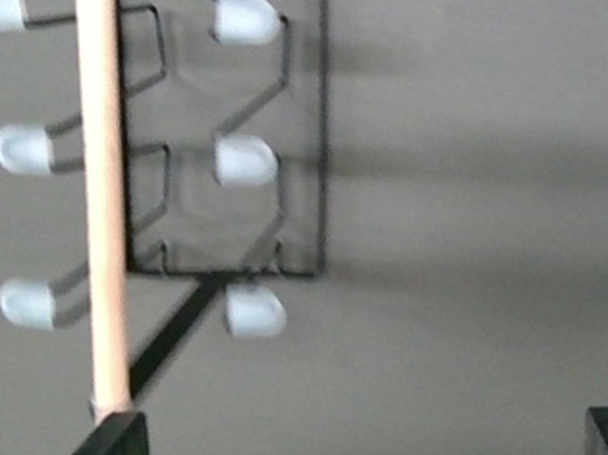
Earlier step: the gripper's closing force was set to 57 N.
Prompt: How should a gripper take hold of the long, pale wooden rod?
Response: Grip across its narrow width, gently.

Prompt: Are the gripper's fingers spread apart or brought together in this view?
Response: The gripper is open, with its fingers spread wide apart.

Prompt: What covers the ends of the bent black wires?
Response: Rounded white caps are on the ends of the black wires.

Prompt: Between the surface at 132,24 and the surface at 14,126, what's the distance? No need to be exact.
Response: 11 centimeters

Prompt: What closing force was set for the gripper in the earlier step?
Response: The closing force was set to 57 N.

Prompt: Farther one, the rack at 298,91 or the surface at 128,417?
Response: the rack at 298,91

